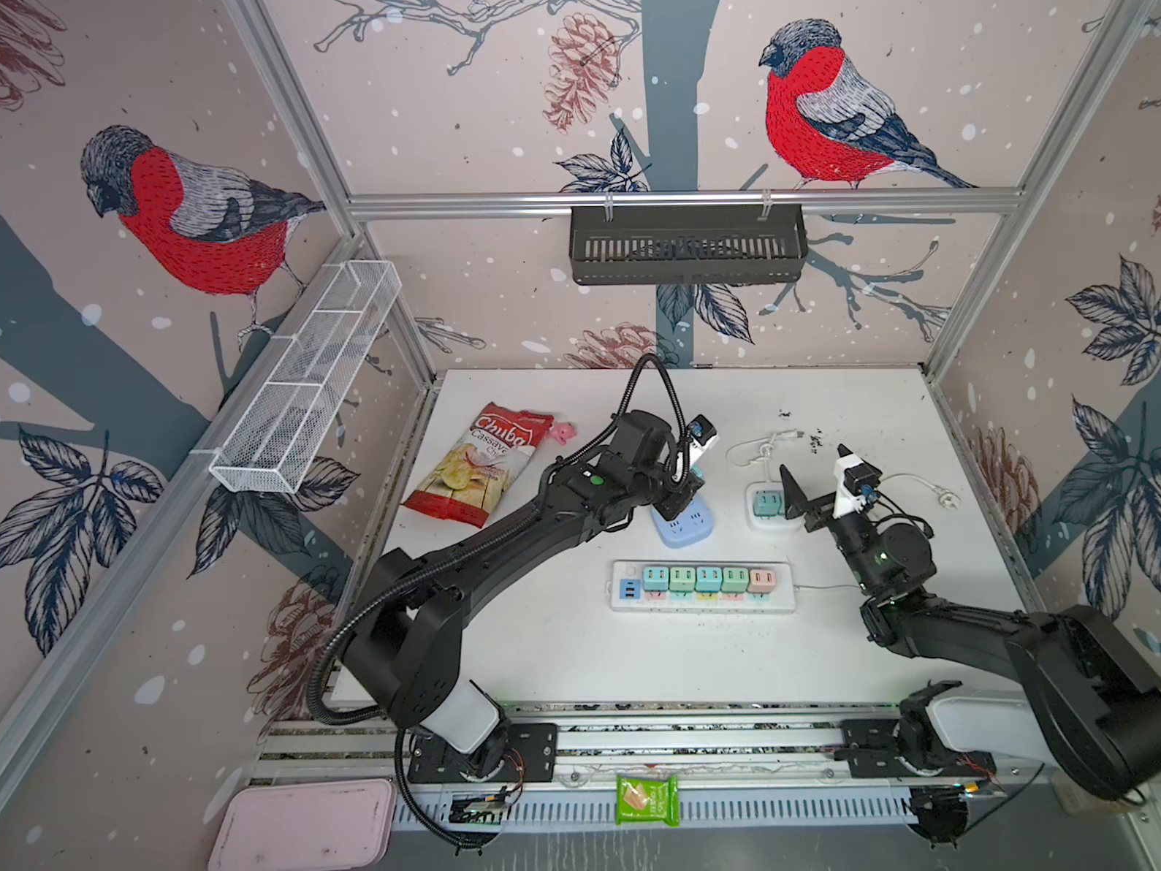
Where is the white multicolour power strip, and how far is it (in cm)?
(693, 587), 85.6 cm
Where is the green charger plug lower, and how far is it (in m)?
(736, 580), 0.839 m
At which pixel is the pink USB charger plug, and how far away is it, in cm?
(760, 582), 83.6 cm
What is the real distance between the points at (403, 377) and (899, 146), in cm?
109.3
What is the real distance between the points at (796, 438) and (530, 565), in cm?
70.5
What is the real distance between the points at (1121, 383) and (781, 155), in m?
0.618
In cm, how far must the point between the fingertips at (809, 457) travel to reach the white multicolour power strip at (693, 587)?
27.9
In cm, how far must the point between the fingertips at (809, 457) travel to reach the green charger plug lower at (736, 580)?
22.7
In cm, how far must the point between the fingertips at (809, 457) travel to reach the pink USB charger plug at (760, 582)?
21.2
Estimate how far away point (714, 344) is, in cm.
123.0
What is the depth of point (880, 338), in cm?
121.8
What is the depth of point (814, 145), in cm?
90.2
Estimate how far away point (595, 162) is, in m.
0.921
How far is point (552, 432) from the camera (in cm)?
109.7
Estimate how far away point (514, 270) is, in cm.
108.1
